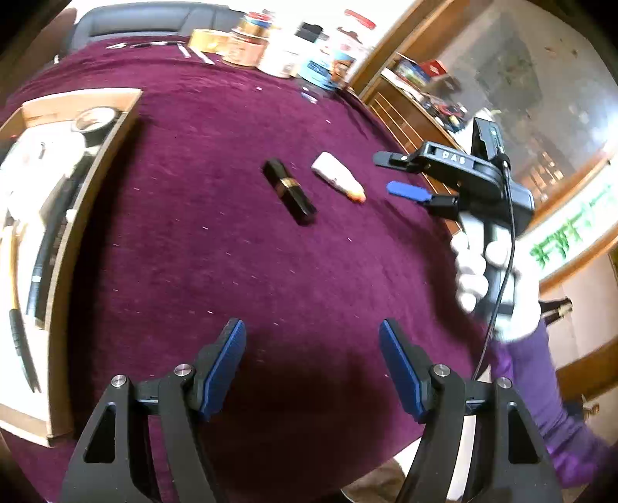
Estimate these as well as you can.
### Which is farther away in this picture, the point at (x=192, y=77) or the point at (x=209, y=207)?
the point at (x=192, y=77)

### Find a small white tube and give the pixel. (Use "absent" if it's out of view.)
(x=337, y=176)

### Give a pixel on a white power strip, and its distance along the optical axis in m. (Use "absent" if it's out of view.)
absent

